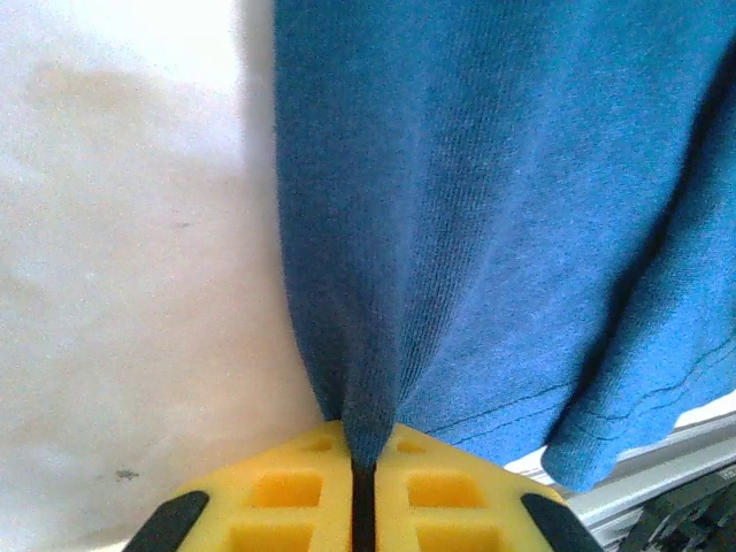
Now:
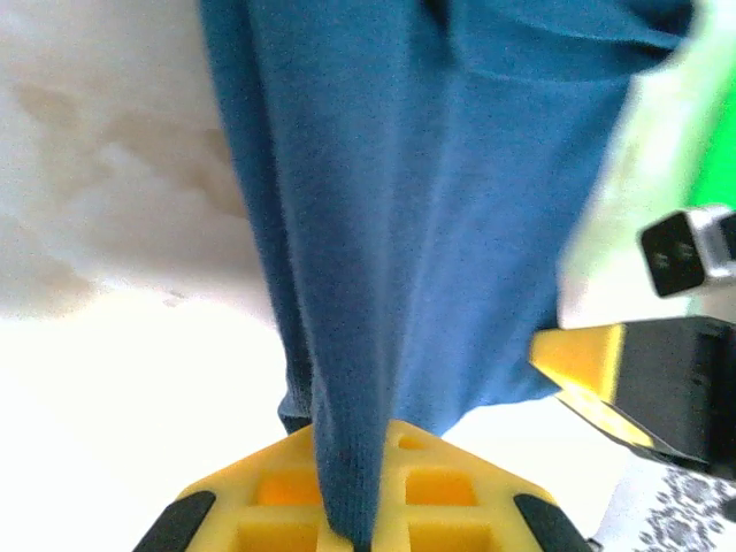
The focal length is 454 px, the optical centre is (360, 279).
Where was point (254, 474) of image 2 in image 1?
on the gripper
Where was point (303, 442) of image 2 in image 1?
on the gripper
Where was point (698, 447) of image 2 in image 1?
out of view
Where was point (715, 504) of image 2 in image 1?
out of view
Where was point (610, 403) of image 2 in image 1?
out of view
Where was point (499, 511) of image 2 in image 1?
on the gripper
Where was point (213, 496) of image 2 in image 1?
on the gripper
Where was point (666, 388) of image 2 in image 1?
out of view
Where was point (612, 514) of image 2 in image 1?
out of view
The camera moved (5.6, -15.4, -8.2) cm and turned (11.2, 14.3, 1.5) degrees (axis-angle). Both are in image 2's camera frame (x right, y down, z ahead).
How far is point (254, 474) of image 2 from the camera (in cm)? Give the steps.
Match in image 1: it moves with the camera, so can't triangulate
Depth by eye ≈ 6.9 cm
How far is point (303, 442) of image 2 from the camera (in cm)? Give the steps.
Match in image 1: it moves with the camera, so can't triangulate
Depth by eye ≈ 8.0 cm
